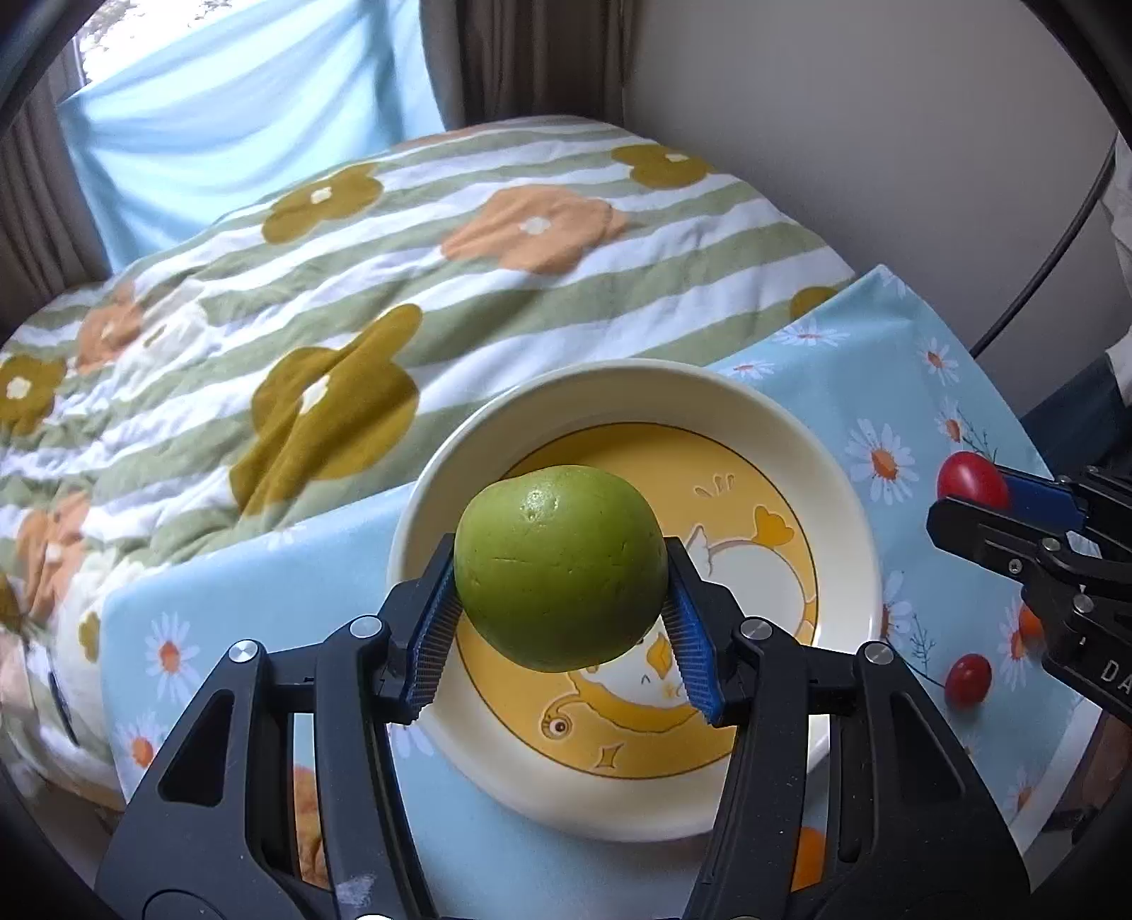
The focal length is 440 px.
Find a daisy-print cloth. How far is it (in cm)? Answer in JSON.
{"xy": [862, 384], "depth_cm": 24.6}
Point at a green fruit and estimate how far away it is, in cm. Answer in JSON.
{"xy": [559, 550], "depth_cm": 8.3}
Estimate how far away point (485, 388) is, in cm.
45.8
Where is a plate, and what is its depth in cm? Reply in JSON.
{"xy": [603, 752], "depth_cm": 13.4}
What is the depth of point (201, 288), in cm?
54.8
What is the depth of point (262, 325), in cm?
52.6
